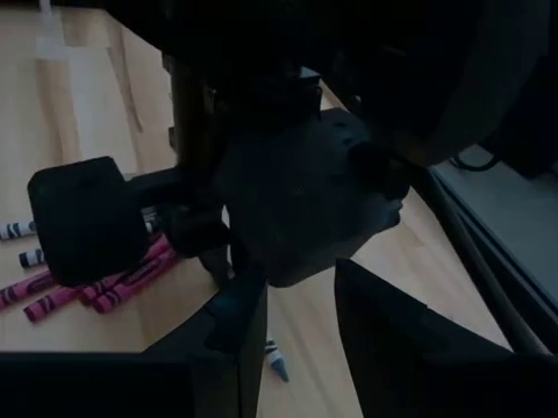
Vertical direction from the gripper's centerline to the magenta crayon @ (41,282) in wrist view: Down.
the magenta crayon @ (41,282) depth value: 0.22 m.
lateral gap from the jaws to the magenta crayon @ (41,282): Left 0.14 m.
